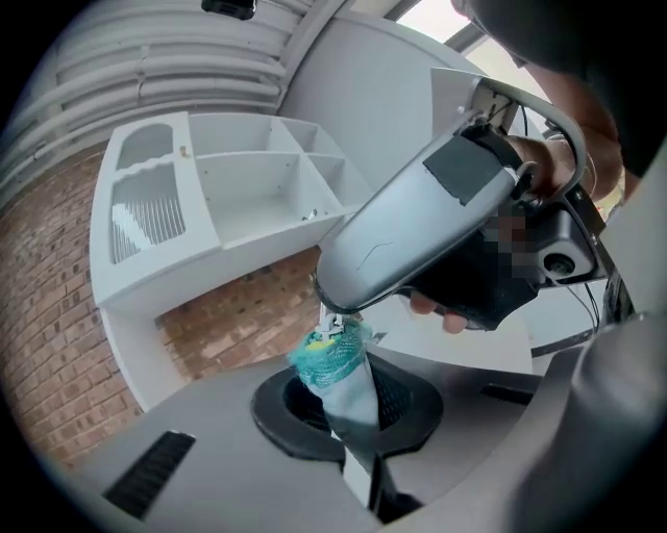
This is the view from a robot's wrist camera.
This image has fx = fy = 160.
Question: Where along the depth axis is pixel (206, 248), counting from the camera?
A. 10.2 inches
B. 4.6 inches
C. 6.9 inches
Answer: A

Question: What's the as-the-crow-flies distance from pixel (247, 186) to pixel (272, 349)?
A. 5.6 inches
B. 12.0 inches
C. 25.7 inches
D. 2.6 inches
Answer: C

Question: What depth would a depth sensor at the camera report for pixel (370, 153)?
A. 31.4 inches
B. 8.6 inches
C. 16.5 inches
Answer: A

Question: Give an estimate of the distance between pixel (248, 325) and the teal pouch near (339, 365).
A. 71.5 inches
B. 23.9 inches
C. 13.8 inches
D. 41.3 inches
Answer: B

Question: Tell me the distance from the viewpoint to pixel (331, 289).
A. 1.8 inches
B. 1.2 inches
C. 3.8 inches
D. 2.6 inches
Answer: D

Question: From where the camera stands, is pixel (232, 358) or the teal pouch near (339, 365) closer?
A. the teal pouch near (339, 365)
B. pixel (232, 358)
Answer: A

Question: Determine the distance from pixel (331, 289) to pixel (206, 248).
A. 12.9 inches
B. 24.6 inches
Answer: A

